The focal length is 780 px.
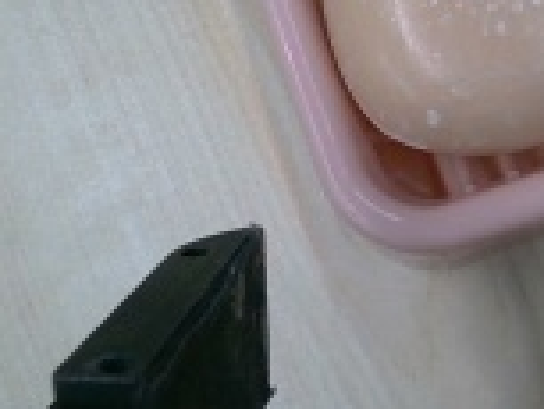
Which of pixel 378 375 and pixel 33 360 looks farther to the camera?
pixel 33 360

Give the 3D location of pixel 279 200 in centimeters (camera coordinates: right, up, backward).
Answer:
(0.2, 0.1, -17.5)

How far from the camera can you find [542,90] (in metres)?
0.124

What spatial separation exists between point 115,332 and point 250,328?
21mm

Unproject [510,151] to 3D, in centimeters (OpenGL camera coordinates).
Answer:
(4.2, 1.0, -13.2)

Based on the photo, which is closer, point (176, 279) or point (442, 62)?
point (176, 279)

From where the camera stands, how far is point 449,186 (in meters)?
0.141

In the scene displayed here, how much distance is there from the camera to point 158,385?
0.231 feet

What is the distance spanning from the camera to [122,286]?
183mm

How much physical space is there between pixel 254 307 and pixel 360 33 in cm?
5.9

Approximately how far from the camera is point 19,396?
186 mm

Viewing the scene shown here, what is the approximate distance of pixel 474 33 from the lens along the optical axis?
125mm

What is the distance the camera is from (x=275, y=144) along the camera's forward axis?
177mm

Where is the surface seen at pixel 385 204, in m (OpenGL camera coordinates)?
(0.020, 0.000, -0.136)

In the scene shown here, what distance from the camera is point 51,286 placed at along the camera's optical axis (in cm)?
18.7

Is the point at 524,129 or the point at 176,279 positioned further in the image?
the point at 524,129

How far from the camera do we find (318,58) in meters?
0.143

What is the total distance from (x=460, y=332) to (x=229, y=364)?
0.088m

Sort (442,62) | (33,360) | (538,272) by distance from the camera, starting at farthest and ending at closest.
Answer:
(33,360) > (538,272) > (442,62)

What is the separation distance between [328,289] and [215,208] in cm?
3.2

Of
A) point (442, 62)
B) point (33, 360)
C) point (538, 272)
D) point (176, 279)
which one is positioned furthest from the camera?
point (33, 360)

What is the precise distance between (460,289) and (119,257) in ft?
0.251

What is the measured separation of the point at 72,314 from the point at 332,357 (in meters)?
0.059
